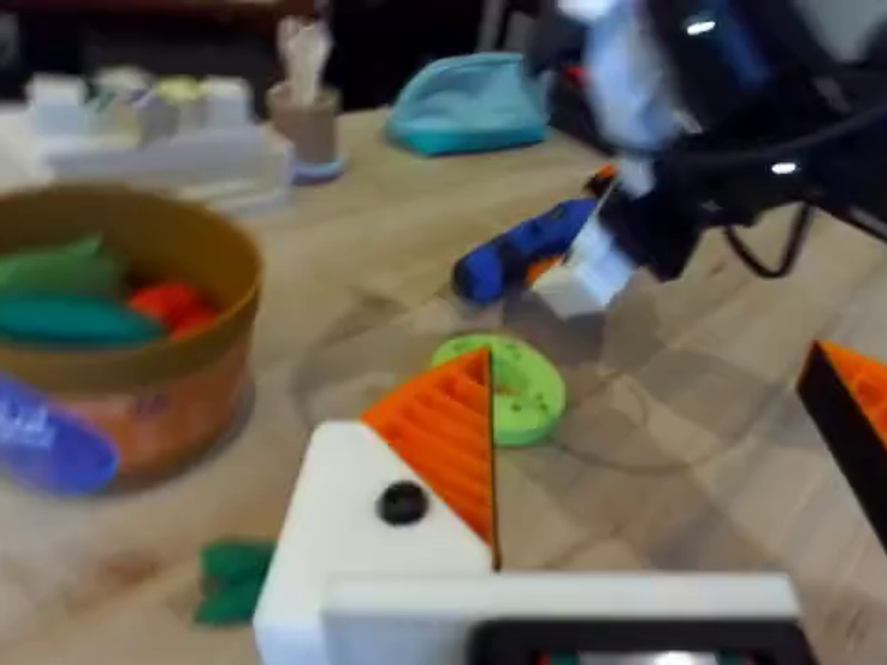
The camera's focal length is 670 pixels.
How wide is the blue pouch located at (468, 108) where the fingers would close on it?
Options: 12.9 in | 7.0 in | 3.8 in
3.8 in
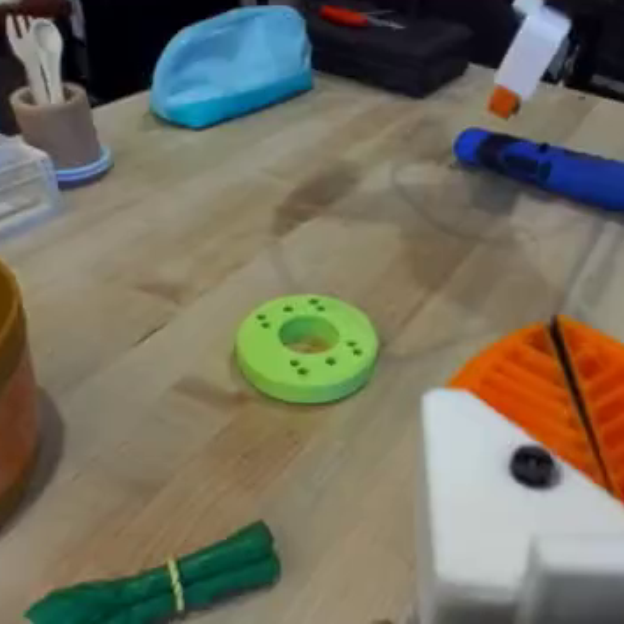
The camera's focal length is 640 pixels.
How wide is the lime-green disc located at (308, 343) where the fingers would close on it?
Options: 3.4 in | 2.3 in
3.4 in
